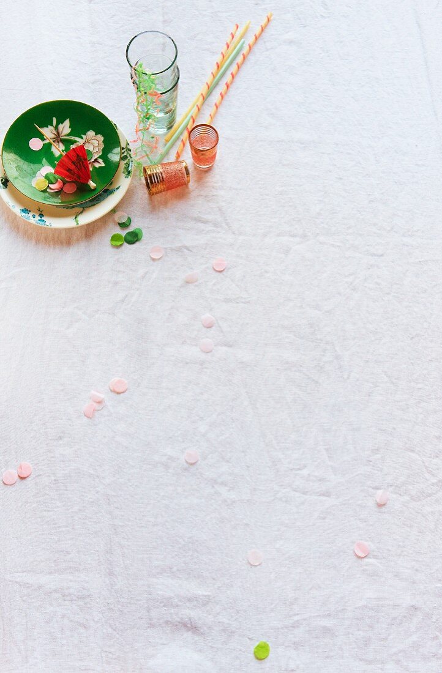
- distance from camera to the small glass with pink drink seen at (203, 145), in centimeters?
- The depth is 91.4 centimeters.
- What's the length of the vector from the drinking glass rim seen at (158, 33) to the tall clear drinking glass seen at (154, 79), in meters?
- It's about 0.072 meters.
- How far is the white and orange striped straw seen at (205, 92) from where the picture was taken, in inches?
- It's about 36.7 inches away.
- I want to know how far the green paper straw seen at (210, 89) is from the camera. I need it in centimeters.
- Depth: 94.0 centimeters.
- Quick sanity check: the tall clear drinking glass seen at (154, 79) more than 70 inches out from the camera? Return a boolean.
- false
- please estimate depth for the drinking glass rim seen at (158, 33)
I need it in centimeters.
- 90.6 centimeters from the camera.
